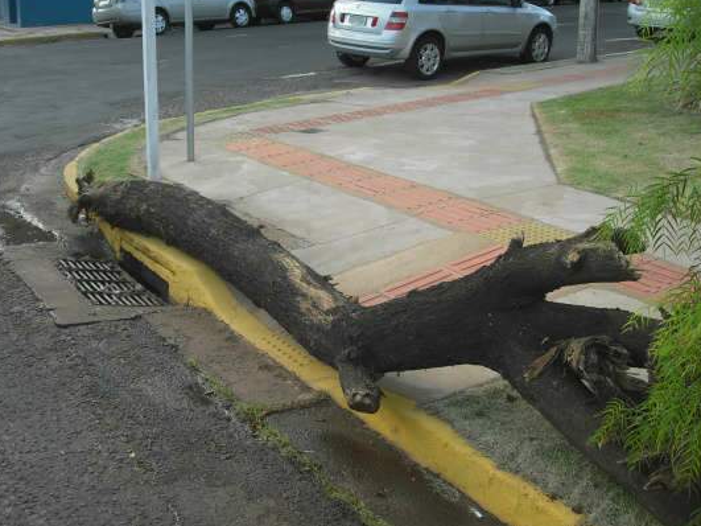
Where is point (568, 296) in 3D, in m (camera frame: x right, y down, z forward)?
(1.38, 0.21, 6.57)

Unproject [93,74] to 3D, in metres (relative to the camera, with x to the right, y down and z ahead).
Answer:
(-4.39, -3.21, 17.88)

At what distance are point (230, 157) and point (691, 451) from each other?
7.83 meters

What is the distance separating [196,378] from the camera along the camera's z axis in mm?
5944

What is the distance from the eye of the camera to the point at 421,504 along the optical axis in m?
4.66

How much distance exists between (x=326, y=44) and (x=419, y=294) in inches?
699

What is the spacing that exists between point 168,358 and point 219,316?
0.69 metres

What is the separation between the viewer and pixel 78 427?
528 centimetres

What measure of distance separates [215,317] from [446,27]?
11.4 m

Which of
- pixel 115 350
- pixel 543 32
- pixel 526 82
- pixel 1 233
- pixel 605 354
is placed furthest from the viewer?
pixel 543 32

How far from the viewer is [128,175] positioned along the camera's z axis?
10.1 meters

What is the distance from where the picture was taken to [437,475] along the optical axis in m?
4.92

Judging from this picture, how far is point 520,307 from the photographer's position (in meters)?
4.78

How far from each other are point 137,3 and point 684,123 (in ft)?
54.1

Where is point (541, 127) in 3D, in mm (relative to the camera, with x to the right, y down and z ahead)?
(2210, -1562, 11983)

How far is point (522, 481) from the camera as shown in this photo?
14.9 ft

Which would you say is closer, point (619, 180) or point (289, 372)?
point (289, 372)

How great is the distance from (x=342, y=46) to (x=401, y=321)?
508 inches

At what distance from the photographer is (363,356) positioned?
5.23 meters

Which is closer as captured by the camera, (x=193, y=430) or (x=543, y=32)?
(x=193, y=430)

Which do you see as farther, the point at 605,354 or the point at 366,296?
the point at 366,296

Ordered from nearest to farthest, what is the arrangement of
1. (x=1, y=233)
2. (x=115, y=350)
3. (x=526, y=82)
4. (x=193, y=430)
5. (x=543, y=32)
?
(x=193, y=430) → (x=115, y=350) → (x=1, y=233) → (x=526, y=82) → (x=543, y=32)

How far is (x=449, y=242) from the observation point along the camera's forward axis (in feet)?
25.1
